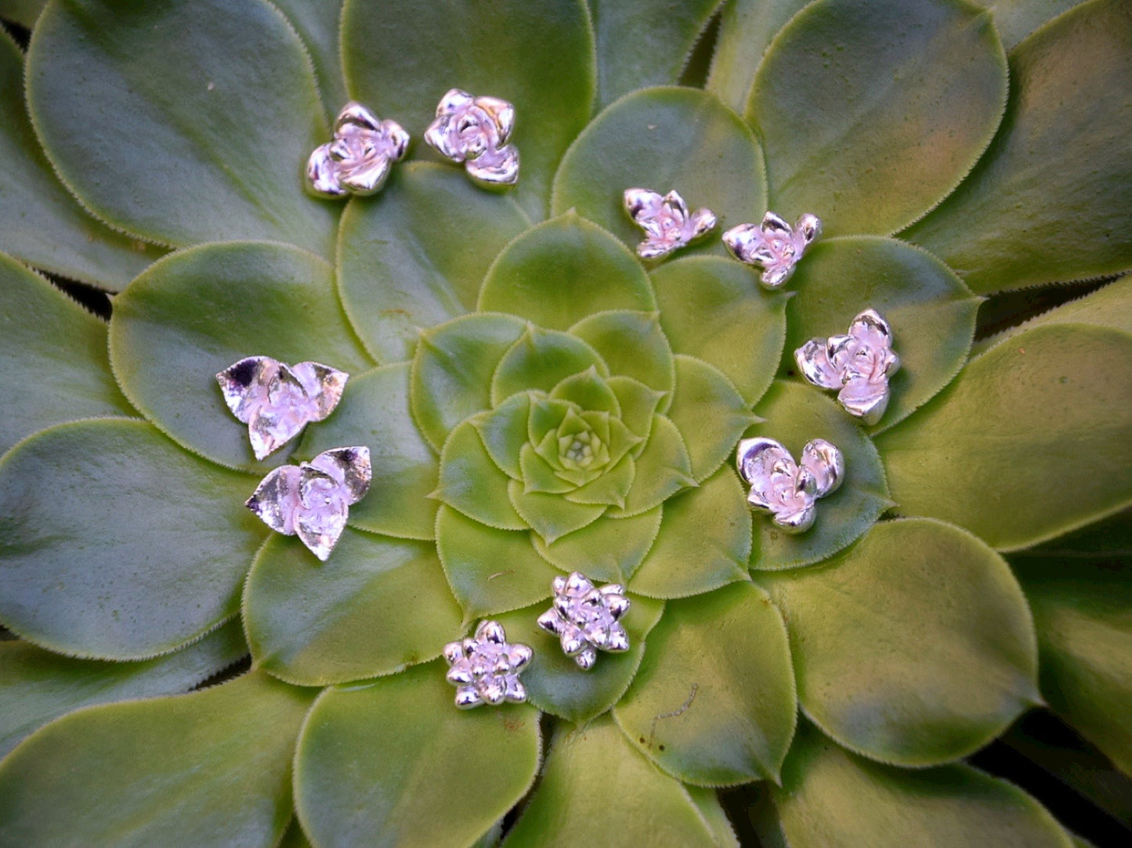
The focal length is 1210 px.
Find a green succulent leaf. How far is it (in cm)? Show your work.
Pixel: (910, 644)
Endpoints: (758, 580), (1037, 693)
Size in pixels = sqrt((1037 - 758)^2 + (693 - 580)^2) = 301 px
Physical size: about 2.7 cm
Depth = focal length * physical size / size in pixels = 1210 * 2.7 / 301 = 10.9 cm
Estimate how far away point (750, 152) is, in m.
0.125
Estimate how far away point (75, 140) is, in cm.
12.1
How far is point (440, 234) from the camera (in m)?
0.127
